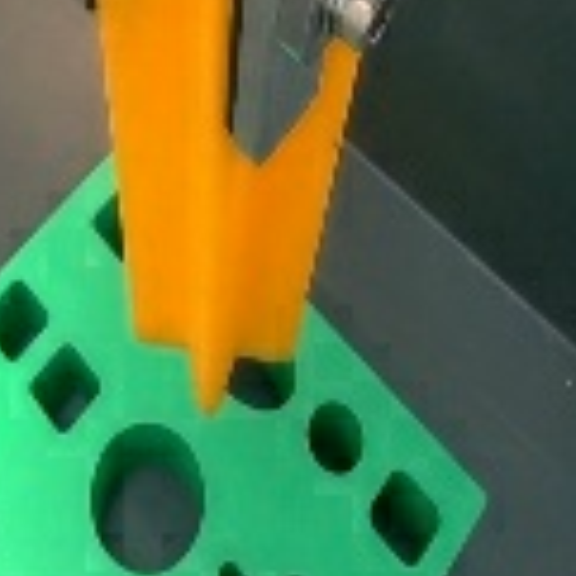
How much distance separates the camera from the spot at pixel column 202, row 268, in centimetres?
17.8 centimetres
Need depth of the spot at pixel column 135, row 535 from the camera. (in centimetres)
38.1 centimetres
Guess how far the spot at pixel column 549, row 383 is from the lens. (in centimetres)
44.8 centimetres
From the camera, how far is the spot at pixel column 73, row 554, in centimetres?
32.8 centimetres
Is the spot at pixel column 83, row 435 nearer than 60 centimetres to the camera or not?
yes
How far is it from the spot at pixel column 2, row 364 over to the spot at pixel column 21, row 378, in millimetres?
12 millimetres
